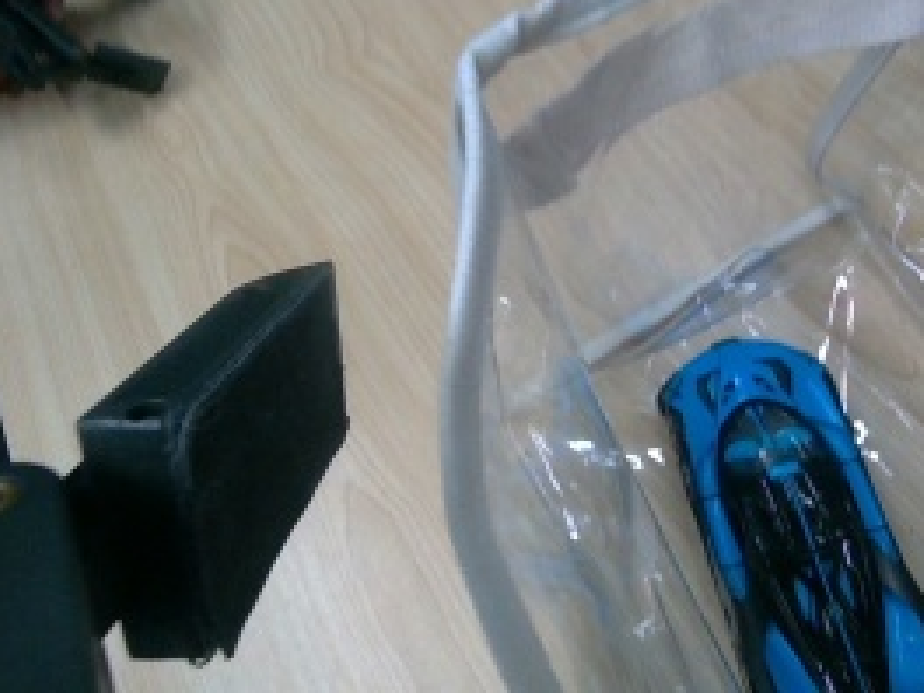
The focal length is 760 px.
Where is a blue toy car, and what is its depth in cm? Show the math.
Location: (838, 631)
Opposite edges: (712, 555), (878, 501)
Apparent span = √((878 - 712)² + (555 - 501)²) = 175 px
Physical span ≈ 6.2 cm
Depth = focal length · physical span / apparent span = 760 · 6.2 / 175 = 26.9 cm
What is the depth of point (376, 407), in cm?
33.7
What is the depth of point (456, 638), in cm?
28.5
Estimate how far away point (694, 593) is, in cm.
28.6
